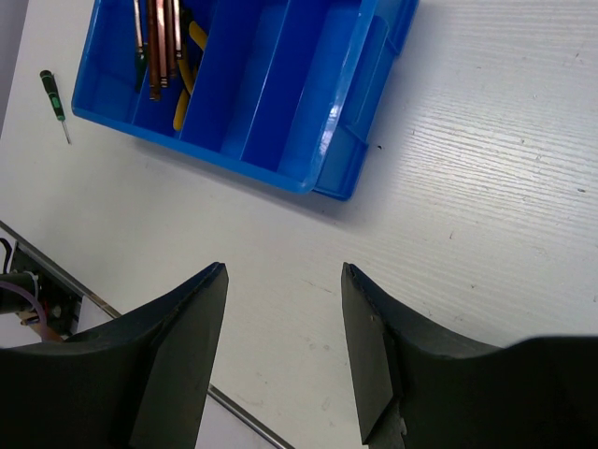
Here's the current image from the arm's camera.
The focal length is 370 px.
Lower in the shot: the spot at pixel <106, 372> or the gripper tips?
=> The spot at pixel <106, 372>
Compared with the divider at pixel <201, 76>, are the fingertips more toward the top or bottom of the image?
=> Bottom
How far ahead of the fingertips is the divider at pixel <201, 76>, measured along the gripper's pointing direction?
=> About 26.4 cm
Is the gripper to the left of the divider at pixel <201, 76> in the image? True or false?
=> False
